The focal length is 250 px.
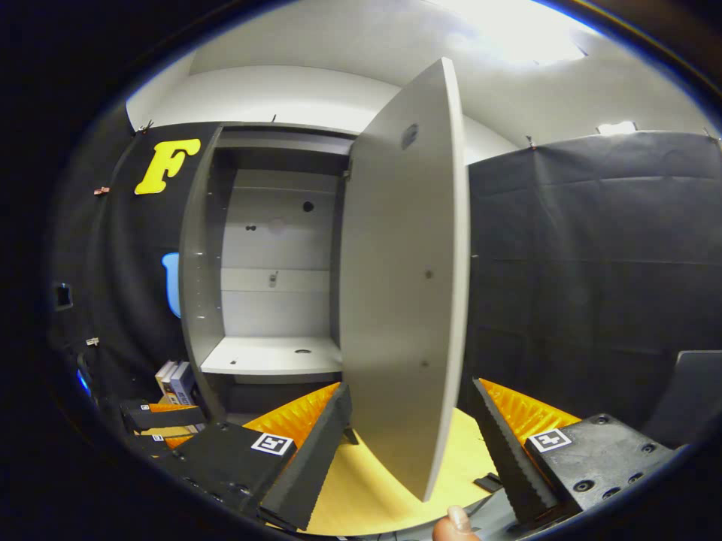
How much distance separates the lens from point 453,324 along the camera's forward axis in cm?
17.4

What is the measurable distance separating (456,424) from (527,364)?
45.2 cm

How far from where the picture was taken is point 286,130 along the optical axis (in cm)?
49.1

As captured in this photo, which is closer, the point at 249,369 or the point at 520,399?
the point at 520,399

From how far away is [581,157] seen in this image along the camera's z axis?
0.58 m

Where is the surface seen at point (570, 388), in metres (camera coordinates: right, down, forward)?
(0.782, 0.536, 0.555)

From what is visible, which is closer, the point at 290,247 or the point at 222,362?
the point at 222,362

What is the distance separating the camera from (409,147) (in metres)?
0.26

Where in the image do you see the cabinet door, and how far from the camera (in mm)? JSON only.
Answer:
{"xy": [407, 300], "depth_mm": 248}

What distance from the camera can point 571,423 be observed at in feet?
0.17

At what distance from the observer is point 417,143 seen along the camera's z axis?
24.0 cm

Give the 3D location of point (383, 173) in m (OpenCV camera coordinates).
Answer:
(0.029, -0.163, 0.331)

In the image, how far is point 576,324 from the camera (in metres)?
0.60

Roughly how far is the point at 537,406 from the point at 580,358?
91.4 cm

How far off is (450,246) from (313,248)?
0.62 metres

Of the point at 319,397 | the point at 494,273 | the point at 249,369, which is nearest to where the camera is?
the point at 319,397

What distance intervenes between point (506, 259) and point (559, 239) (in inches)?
10.40

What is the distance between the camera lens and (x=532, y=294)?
784mm
